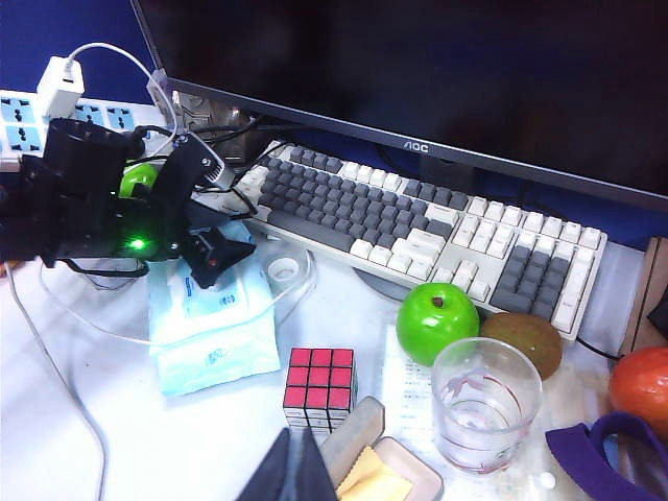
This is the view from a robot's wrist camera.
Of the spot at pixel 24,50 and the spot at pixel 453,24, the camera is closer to the spot at pixel 453,24.
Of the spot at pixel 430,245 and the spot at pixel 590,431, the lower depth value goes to the spot at pixel 590,431.
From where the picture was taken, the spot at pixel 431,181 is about 585 mm away.
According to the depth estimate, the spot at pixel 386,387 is 462 mm from the camera.
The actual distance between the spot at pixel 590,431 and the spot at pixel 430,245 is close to 231 mm.
